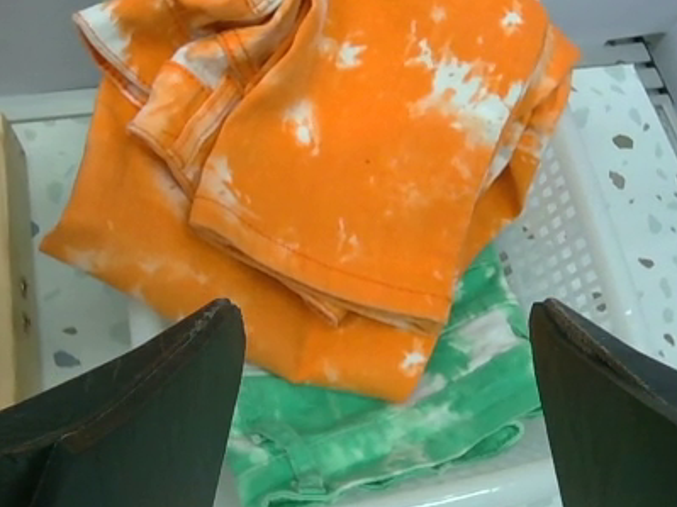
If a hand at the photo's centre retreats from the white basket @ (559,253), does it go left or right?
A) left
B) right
A
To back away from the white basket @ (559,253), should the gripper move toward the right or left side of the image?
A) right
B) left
B
